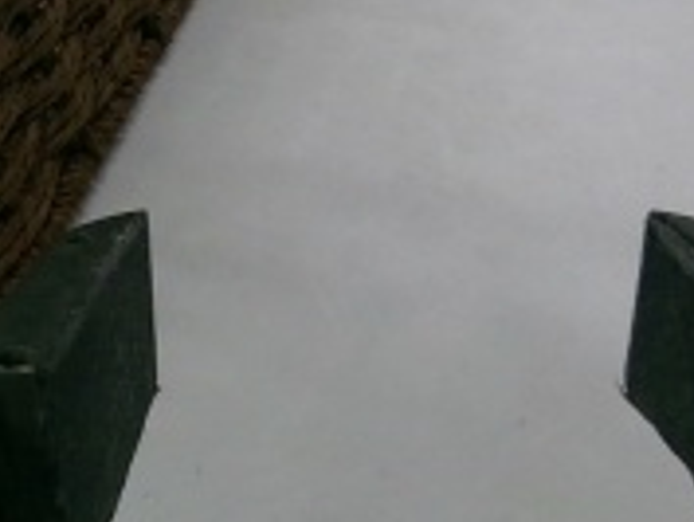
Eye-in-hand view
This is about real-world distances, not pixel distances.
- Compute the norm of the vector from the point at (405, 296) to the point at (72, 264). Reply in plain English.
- roughly 10.6 cm
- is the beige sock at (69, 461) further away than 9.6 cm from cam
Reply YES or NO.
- I'd need a view that shows the beige sock, and this one doesn't.
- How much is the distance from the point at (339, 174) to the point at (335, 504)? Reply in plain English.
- About 8.1 cm, straight-line.
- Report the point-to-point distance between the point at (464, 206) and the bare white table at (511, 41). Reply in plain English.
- I get 6.4 cm.
